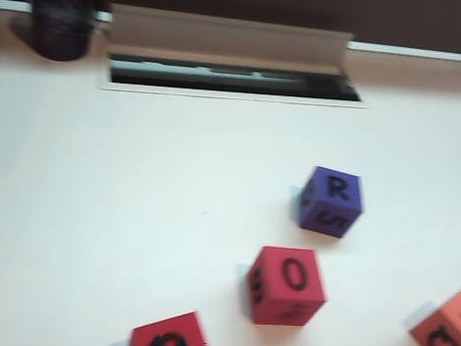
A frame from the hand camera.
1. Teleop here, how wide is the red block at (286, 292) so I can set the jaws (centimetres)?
7.1 centimetres, roughly.
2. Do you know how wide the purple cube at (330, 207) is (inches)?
The purple cube at (330, 207): about 2.7 inches.
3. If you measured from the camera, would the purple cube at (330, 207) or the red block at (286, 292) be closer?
Closer: the red block
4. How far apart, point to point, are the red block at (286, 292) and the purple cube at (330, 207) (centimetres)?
About 12.3 centimetres.
